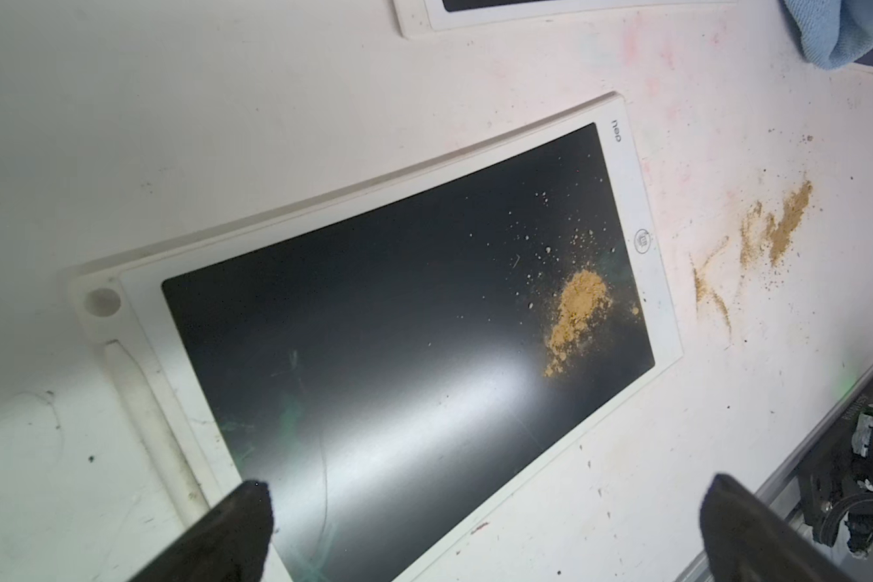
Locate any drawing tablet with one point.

(398,373)

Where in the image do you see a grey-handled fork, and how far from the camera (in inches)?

This image doesn't seem to have a grey-handled fork in it.

